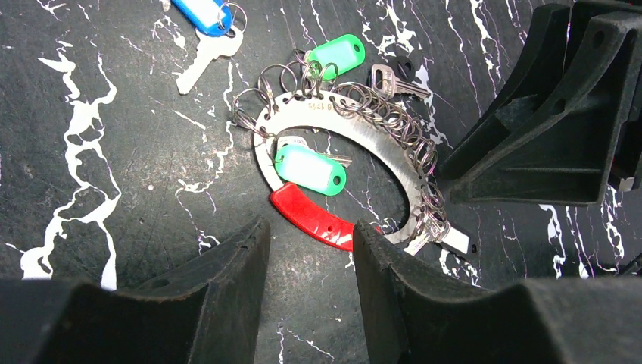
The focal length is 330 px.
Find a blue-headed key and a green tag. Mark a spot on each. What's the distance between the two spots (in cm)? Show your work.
Blue-headed key: pixel (210, 17), depth ~ 18.3 cm
Green tag: pixel (303, 167), depth ~ 19.8 cm
Offset across the image ~ 9.8 cm
Depth offset = 19.8 - 18.3 = 1.5 cm
Distance = sqrt(offset across the image**2 + depth offset**2) = sqrt(9.8**2 + 1.5**2) = 9.9 cm
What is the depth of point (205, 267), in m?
0.087
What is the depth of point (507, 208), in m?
0.281
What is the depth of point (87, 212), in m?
0.151
